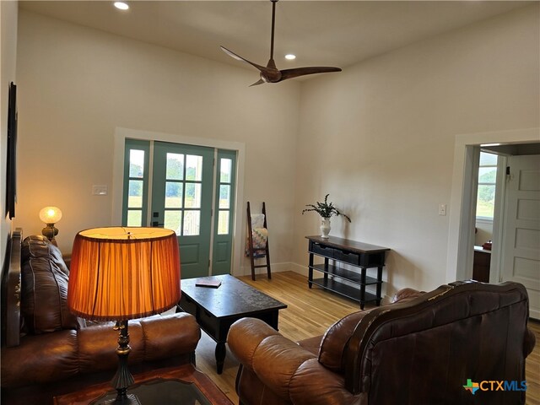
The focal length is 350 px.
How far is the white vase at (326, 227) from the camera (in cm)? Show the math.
Edge pixels: (325, 217), (325, 238)
Actual size ≈ 30.8 cm
Size in pixels = 238 - 217 = 21 px
Distance from the camera = focal length × actual size / size in pixels = 350 × 30.8 / 21 = 513.3 cm
